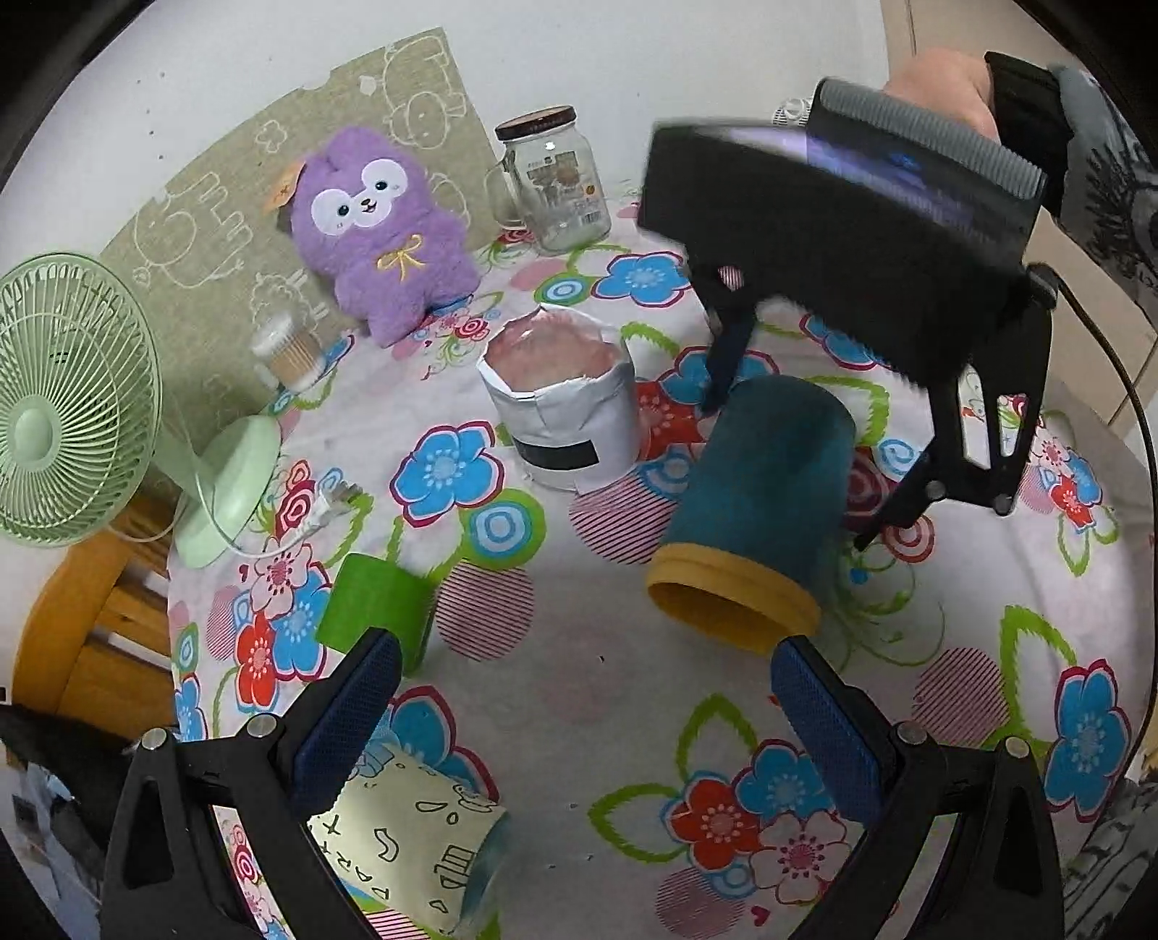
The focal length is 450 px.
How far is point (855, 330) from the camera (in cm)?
6.7
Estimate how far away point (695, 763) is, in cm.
15.2
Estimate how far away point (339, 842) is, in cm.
10.2
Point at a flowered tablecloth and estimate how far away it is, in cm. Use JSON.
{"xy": [594, 673], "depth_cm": 18.3}
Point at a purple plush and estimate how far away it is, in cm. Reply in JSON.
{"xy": [384, 232], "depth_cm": 30.1}
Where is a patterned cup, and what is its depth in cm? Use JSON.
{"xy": [413, 847], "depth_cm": 10.4}
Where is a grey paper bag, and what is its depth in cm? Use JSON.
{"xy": [561, 413], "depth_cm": 18.0}
